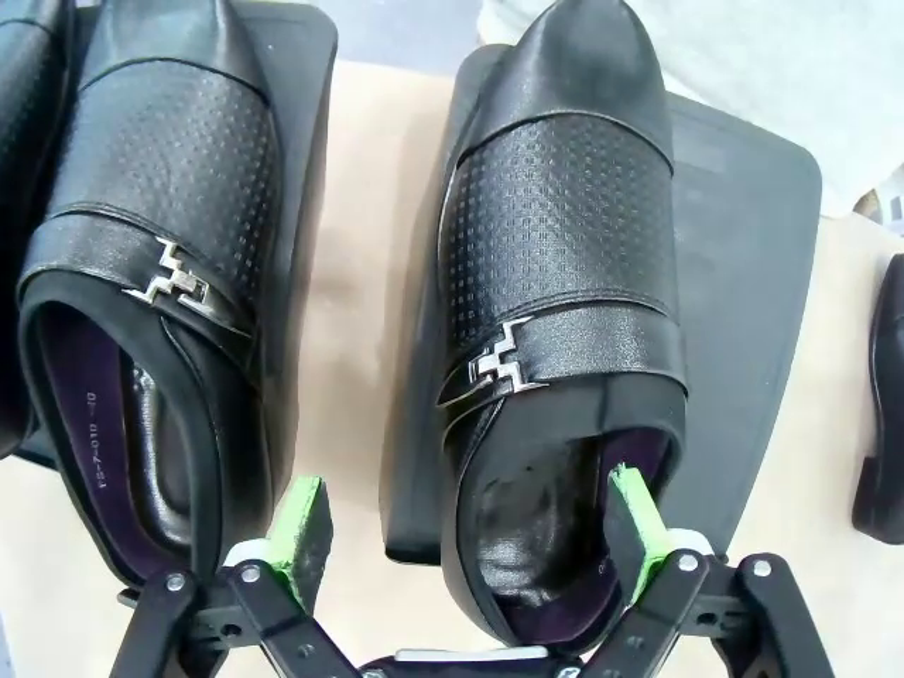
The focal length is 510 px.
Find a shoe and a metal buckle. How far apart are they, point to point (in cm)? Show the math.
Shoe: pixel (562, 389), depth ≈ 14.5 cm
Metal buckle: pixel (180, 278), depth ≈ 14.1 cm
Offset across the image ≈ 12.0 cm
Depth offset = 14.5 - 14.1 = 0.4 cm
Straight-line distance = √(offset across the image² + depth offset²) = √(12.0² + 0.4²) = 12.0 cm
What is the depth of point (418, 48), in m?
0.326
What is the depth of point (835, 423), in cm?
35.3
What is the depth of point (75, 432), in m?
0.155
